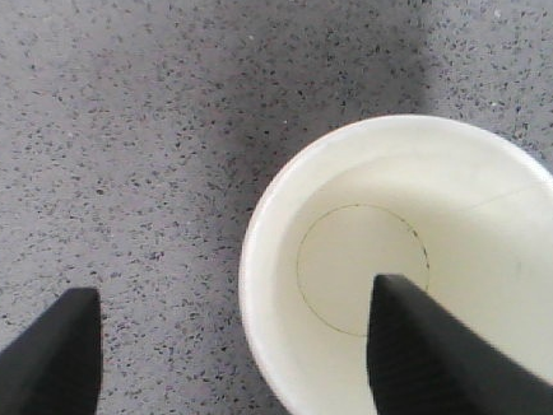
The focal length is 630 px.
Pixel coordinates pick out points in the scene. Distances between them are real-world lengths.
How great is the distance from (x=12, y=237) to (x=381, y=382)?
0.240m

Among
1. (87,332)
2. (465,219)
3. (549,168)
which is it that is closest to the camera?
(87,332)

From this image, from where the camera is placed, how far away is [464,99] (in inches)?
11.90

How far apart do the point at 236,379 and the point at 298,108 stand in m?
0.129

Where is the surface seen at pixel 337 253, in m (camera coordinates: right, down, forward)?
(0.027, 0.021, 0.294)

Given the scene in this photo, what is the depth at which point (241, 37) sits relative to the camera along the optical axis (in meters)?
0.311

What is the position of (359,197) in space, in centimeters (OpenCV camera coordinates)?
(3.5, -0.4, 27.0)

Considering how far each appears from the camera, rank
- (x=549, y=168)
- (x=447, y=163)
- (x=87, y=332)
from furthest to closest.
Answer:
(x=549, y=168), (x=447, y=163), (x=87, y=332)

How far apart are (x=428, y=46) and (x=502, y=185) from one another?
132 mm

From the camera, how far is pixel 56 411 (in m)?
0.092

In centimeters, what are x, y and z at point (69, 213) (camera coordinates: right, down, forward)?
(-10.1, 0.3, 30.6)

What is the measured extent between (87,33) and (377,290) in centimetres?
25.0

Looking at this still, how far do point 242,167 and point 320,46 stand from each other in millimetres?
71

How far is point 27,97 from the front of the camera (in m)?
0.313

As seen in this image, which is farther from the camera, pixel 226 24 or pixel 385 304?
pixel 226 24

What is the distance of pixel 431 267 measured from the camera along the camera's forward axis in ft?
0.915

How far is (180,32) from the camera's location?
313mm

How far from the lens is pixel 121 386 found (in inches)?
11.67

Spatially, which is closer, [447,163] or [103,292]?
[447,163]

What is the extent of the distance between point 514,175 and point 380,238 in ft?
0.364

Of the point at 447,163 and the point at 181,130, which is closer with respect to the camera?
the point at 447,163

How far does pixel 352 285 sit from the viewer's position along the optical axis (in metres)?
0.293

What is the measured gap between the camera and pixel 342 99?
305 millimetres
